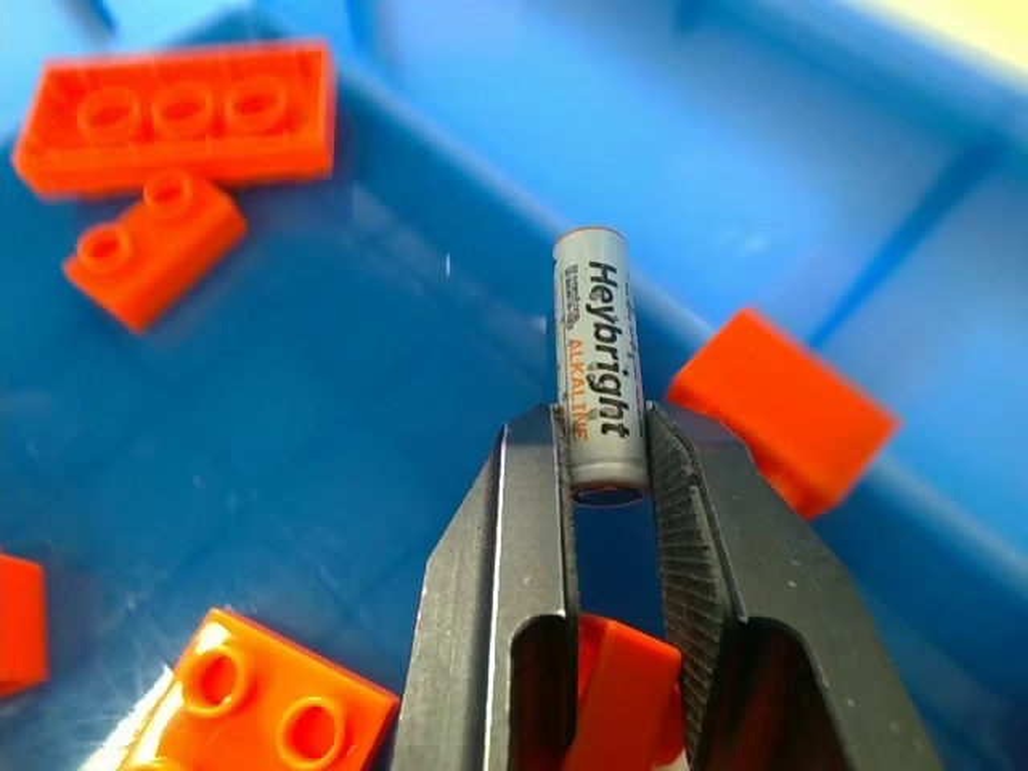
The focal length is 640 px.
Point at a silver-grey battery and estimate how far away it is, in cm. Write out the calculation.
Position in the image: (598, 344)
Opposite edges: (557, 370), (639, 361)
Span in the image = √((639 − 557)² + (370 − 361)²) = 82 px
Physical span ≈ 1.3 cm
Distance = focal length × physical span / span in the image = 640 × 1.3 / 82 = 10.1 cm
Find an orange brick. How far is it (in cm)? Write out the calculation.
Position in the image: (137, 264)
Opposite edges: (94, 300), (215, 190)
Span in the image = √((215 − 94)² + (300 − 190)²) = 164 px
Physical span ≈ 3.2 cm
Distance = focal length × physical span / span in the image = 640 × 3.2 / 164 = 12.5 cm
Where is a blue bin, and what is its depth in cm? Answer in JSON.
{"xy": [269, 456], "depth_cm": 11.6}
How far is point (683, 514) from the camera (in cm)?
7.3
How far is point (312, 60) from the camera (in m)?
0.139
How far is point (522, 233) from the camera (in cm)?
13.2
